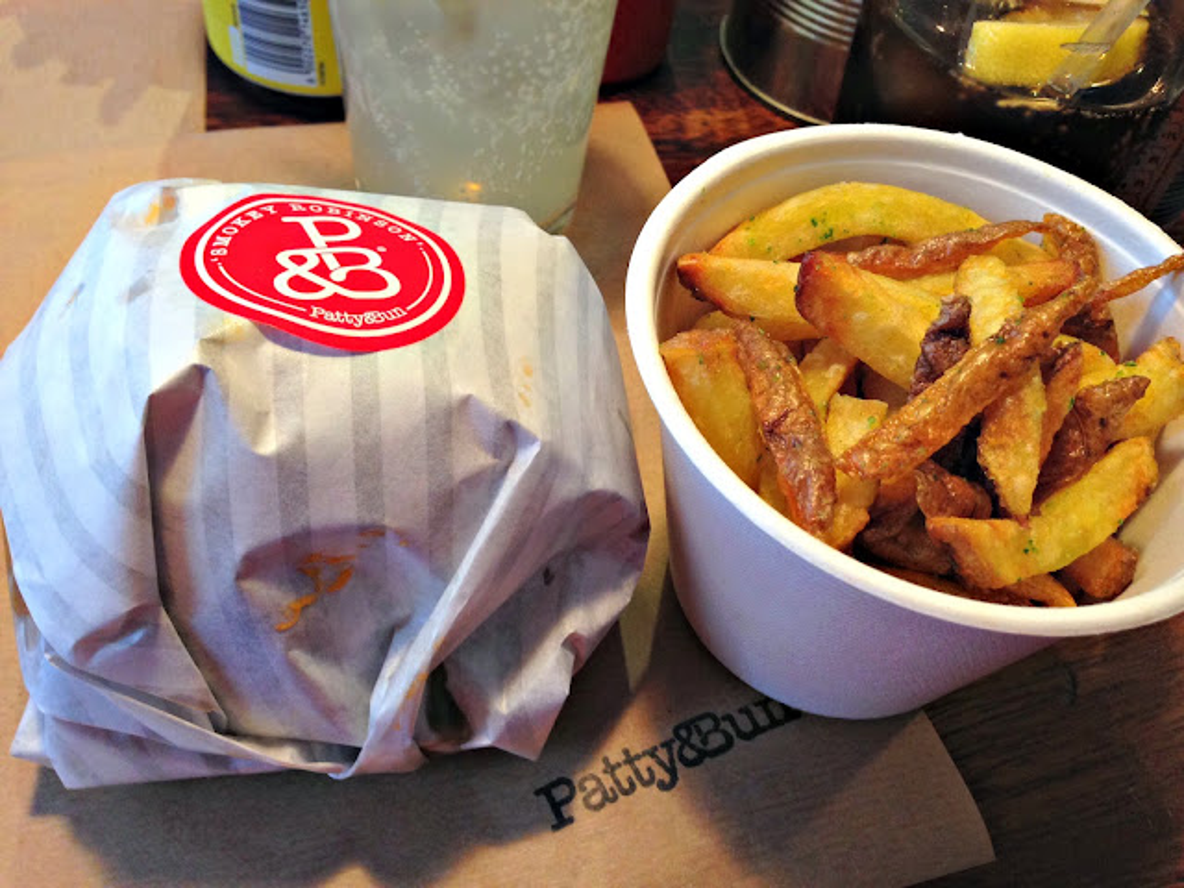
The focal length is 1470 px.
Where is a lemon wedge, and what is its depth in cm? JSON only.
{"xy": [1040, 50], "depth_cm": 34.5}
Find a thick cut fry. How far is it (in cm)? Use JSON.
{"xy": [844, 221], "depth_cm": 31.5}
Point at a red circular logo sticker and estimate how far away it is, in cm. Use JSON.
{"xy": [326, 272], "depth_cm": 27.8}
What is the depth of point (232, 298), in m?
0.27
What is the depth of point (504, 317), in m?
0.29
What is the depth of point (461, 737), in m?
0.30
